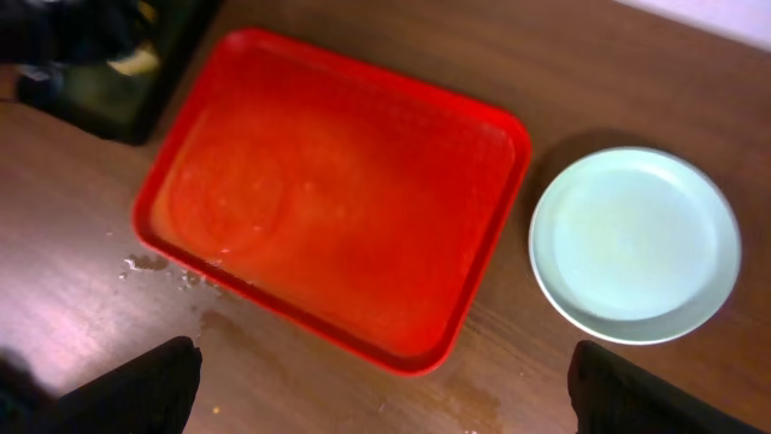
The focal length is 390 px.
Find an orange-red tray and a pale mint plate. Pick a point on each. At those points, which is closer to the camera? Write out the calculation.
Orange-red tray: pixel (337, 192), depth ≈ 45.5 cm
Pale mint plate: pixel (636, 241), depth ≈ 39.3 cm
Comparison: 39.3 < 45.5
Answer: pale mint plate
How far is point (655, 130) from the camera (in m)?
0.42
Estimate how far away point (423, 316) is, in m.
0.42
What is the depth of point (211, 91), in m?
0.51
